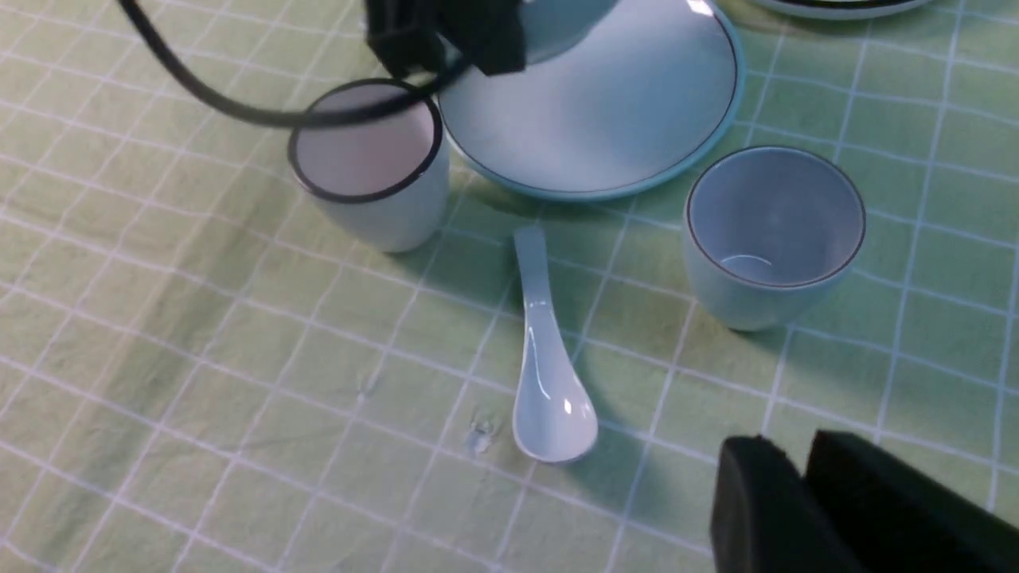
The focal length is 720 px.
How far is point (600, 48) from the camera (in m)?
0.46
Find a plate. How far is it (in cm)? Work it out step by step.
Location: (585, 128)
Edges: (476, 170), (739, 44)
Apparent size = √((739 − 476)² + (170 − 44)²) = 292 px
Real size ≈ 17.3 cm
Distance = focal length × real size ÷ apparent size = 720 × 17.3 ÷ 292 = 42.7 cm
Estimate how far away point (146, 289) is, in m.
0.42
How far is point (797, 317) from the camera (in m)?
0.33
